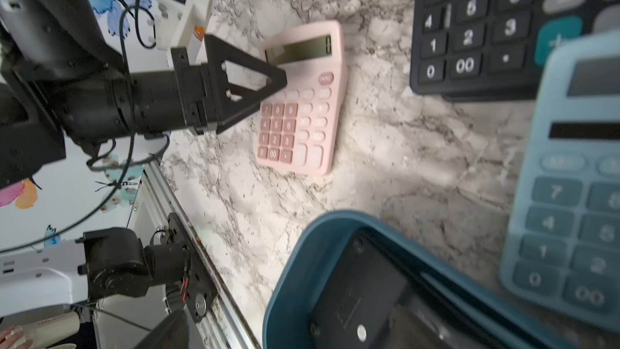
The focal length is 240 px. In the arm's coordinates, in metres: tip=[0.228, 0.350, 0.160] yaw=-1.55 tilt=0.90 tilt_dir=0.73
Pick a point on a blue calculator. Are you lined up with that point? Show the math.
Blue calculator: at (563, 251)
Where the gripper would land if lowered straight down: (382, 281)
Error right in the picture: about 0.100 m
Error up in the picture: about 0.025 m
Picture right, in the arm's axes = (cos(yaw), sin(yaw)) = (cos(-1.55), sin(-1.55)) = (0.021, -1.000)
Picture up, in the arm's axes = (-sin(yaw), cos(yaw)) = (1.000, 0.021)
Move = error right * picture right + error up * picture up = 0.100 * (0.021, -1.000) + 0.025 * (1.000, 0.021) = (0.027, -0.099) m
Target = tip + move = (0.228, 0.350) + (0.027, -0.099) = (0.255, 0.251) m
Length of the move = sqrt(0.027^2 + (-0.099)^2) = 0.103 m
Lined up (within 0.02 m)? 0.103 >= 0.02, so no
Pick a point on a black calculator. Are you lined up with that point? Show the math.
Black calculator: at (489, 24)
Where the gripper would land if lowered straight down: (382, 281)
Error right in the picture: about 0.080 m
Error up in the picture: about 0.162 m
Picture right, in the arm's axes = (cos(yaw), sin(yaw)) = (cos(-1.55), sin(-1.55)) = (0.021, -1.000)
Picture up, in the arm's axes = (-sin(yaw), cos(yaw)) = (1.000, 0.021)
Move = error right * picture right + error up * picture up = 0.080 * (0.021, -1.000) + 0.162 * (1.000, 0.021) = (0.164, -0.077) m
Target = tip + move = (0.228, 0.350) + (0.164, -0.077) = (0.392, 0.273) m
Length of the move = sqrt(0.164^2 + (-0.077)^2) = 0.181 m
Lined up (within 0.02 m)? 0.181 >= 0.02, so no
